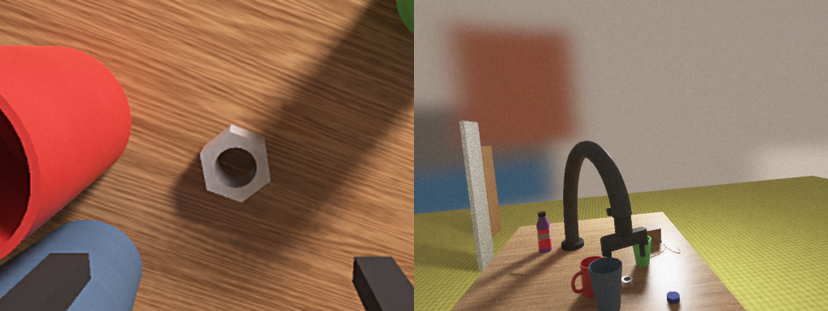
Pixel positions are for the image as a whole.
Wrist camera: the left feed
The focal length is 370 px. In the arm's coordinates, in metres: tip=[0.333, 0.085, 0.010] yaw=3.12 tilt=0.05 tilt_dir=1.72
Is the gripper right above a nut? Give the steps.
Nut: at (229, 181)
Going straight down, the gripper lands at: (231, 197)
Gap right in the image ≈ -0.001 m
Gap up in the image ≈ 0.006 m
Image right, in the arm's axes = (cos(yaw), sin(yaw)) = (cos(3.12), sin(3.12)) = (-1.000, 0.022)
Image up, in the arm's axes = (-sin(yaw), cos(yaw)) = (-0.022, -1.000)
Move = gap right × image right + gap up × image up = -0.001 × (-1.000, 0.022) + 0.006 × (-0.022, -1.000) = (0.001, -0.006) m
Goal = tip + move = (0.333, 0.085) + (0.001, -0.006) = (0.334, 0.079) m
Length of the move = √(0.001² + (-0.006)²) = 0.006 m
Lined up (within 0.02 m)? 0.006 < 0.02, so yes
